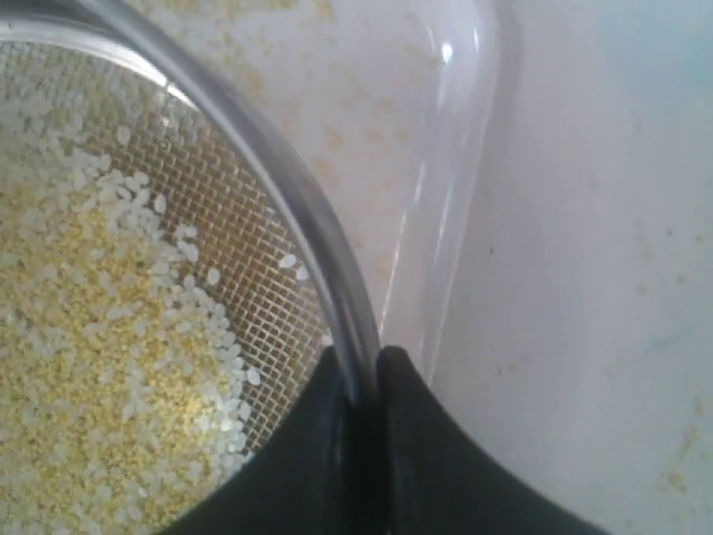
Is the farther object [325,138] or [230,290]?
[325,138]

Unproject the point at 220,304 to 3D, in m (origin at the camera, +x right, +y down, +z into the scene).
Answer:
(-0.035, 0.016, 0.143)

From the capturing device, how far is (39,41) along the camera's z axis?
0.450 ft

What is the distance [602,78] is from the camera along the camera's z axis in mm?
159

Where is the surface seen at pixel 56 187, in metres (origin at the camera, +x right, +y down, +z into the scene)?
(-0.079, -0.015, 0.146)

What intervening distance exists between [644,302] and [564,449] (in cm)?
5.2

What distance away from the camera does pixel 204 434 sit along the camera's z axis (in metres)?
0.143

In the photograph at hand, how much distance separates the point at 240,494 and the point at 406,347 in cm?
11.5

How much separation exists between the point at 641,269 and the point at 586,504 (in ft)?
0.251

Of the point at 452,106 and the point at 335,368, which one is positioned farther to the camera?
the point at 452,106

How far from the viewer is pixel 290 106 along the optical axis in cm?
17.4

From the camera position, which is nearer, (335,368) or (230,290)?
(335,368)

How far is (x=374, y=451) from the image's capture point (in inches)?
3.75

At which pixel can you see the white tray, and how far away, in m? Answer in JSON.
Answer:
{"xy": [446, 167], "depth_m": 0.169}

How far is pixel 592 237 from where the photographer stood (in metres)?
0.166

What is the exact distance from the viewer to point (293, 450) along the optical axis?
0.078 metres

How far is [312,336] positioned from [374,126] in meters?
0.070

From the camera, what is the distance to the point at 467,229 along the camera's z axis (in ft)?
0.563
